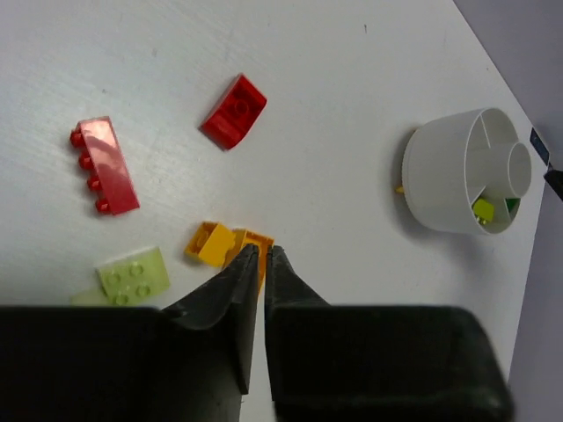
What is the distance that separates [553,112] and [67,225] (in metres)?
0.809

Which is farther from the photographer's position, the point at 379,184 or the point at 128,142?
the point at 379,184

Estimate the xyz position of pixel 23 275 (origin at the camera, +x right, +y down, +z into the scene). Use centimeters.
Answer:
(-16.7, 4.1, 22.6)

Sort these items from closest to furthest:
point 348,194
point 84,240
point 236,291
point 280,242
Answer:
point 236,291 → point 84,240 → point 280,242 → point 348,194

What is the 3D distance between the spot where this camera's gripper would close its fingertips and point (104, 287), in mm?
144

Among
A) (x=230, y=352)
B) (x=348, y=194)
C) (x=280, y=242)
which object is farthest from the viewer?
(x=348, y=194)

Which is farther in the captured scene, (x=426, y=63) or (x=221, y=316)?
(x=426, y=63)

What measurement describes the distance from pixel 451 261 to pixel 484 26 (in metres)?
0.371

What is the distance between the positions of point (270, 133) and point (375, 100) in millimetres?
162

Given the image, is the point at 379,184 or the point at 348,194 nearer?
the point at 348,194

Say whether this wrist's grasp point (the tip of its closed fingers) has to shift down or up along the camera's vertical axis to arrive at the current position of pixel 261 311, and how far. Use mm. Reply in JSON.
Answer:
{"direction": "down", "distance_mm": 76}

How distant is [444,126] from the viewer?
392 millimetres

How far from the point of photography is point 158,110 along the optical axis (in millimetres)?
273

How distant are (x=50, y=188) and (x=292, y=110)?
22.3 cm

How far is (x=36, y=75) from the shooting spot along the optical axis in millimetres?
228

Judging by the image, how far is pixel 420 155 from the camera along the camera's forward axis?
39.9 centimetres

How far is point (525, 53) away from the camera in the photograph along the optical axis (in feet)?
1.814

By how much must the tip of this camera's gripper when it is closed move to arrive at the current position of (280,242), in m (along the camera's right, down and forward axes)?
(0.011, 0.011, 0.192)

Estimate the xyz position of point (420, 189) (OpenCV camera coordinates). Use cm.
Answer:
(16.9, -2.9, 40.0)

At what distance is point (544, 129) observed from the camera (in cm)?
69.2

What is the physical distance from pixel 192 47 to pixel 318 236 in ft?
0.712

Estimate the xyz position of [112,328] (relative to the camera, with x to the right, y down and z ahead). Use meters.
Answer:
(-0.016, 0.011, 0.033)

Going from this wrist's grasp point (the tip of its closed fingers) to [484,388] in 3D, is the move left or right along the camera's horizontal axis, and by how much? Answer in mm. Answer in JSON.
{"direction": "right", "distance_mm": 23}

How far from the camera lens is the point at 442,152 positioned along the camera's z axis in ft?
1.232

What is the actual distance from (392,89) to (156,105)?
0.991ft

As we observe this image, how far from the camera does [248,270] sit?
0.365 ft

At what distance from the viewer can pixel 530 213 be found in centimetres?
68.9
